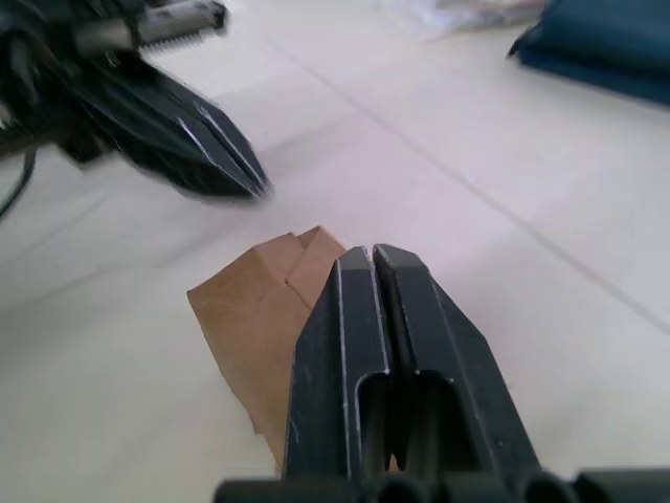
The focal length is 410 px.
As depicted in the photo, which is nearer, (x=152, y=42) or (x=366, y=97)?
(x=152, y=42)

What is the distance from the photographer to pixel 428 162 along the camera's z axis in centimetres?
33.5

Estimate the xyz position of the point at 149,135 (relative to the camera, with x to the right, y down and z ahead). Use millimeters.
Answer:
(-57, -34, 123)

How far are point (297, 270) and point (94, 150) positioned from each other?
9.1cm

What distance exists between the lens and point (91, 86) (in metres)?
0.130

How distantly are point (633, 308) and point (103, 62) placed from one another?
0.287 m

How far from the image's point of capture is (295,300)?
14.0 centimetres

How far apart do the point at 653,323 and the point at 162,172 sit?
0.262m

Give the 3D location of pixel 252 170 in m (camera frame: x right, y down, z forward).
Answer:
(-0.026, -0.024, 0.129)

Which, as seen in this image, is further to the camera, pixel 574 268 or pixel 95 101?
pixel 574 268

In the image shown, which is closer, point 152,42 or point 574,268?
point 152,42

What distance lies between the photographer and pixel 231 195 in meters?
0.130

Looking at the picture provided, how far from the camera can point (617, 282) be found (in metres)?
0.249

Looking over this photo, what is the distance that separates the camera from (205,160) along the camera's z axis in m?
0.121

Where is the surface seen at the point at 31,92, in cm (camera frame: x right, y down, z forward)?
(-10.2, -5.2, 13.5)

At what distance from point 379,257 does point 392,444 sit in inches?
1.40

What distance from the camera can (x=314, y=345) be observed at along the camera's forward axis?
64mm

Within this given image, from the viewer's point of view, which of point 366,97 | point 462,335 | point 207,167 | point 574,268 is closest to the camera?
point 462,335

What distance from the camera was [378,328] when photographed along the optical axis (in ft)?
0.215

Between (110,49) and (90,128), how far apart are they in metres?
0.029

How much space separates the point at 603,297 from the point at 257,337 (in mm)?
213

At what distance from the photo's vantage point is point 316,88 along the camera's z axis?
1.364ft

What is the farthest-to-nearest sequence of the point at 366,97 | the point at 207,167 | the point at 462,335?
the point at 366,97, the point at 207,167, the point at 462,335
